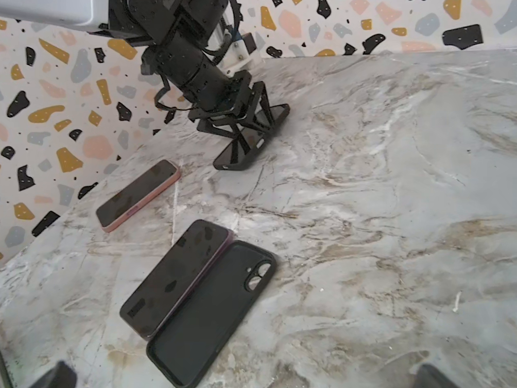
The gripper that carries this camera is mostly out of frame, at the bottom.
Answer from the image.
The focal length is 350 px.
How far is the phone case at (171, 280) from the end of the gripper fingers in inches?

12.8

